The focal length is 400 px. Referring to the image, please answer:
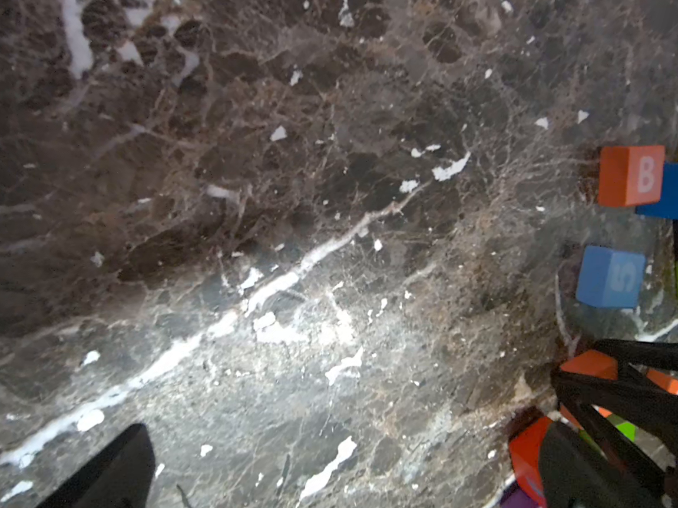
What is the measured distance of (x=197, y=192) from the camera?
13.6cm

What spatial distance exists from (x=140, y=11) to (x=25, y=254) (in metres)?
0.078

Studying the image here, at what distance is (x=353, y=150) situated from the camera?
0.155 m

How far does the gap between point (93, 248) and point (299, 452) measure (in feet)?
0.360

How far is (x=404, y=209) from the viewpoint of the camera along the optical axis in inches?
6.70

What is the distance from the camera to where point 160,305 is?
0.139 m

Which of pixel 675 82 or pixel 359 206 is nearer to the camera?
pixel 359 206

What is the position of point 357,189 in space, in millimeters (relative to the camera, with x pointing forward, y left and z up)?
(159, -7, 25)

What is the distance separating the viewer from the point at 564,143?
200 millimetres

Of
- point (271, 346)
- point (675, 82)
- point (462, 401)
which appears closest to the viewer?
point (271, 346)

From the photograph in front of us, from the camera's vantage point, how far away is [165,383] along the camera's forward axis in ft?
0.477

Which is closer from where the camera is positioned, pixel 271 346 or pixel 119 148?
pixel 119 148

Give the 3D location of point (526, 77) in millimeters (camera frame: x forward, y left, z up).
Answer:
(182, -90, 80)

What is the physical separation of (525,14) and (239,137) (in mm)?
143

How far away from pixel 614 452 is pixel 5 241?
0.838 feet

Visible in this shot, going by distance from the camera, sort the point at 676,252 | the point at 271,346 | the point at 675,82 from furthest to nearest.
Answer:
the point at 676,252 → the point at 675,82 → the point at 271,346

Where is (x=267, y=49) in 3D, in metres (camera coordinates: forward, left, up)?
(0.135, 0.025, 0.068)

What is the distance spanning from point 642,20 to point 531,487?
24.4cm

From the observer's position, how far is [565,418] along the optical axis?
0.243m

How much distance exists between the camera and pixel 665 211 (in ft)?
0.745

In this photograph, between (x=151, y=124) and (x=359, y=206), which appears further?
(x=359, y=206)

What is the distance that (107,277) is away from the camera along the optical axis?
0.431 ft

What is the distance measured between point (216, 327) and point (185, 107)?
73 mm
